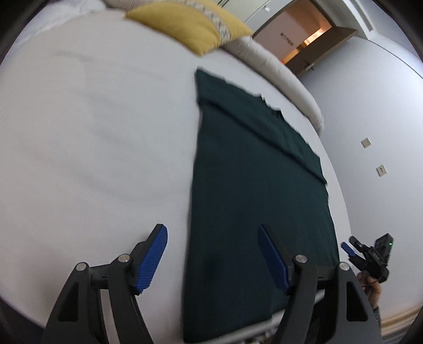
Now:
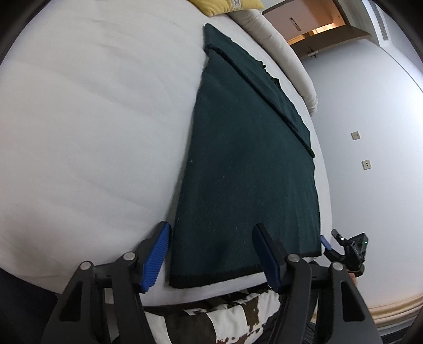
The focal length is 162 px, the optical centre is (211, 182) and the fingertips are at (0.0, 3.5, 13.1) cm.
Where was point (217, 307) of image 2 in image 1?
out of view
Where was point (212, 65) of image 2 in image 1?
[207, 122]
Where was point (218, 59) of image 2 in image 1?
[213, 112]
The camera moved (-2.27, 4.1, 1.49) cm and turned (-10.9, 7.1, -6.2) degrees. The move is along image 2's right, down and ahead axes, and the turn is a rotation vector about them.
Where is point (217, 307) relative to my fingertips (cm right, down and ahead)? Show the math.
In image 1: out of view, so can't triangulate
Depth ≈ 21.8 cm
Right of the camera ≈ 1.0 cm
Down from the camera ≈ 21.7 cm
From the fingertips = (right, down, depth) − fingertips = (1.0, 21.7, 21.8) − (0.0, 3.5, 13.1) = (1.0, 18.2, 8.7) cm
If I closed now, would that point be between the fingertips? no
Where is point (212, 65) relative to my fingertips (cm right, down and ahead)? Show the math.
In image 1: (207, 122)
Lens distortion: too large to triangulate
Depth ≈ 19.0 cm
Right of the camera ≈ 0.2 cm
Down from the camera ≈ -16.9 cm
From the fingertips = (right, down, depth) − fingertips = (0.2, -16.9, 19.0) − (0.0, 3.5, 13.1) = (0.2, -20.4, 5.9) cm
If I closed now, would that point be between the fingertips? no
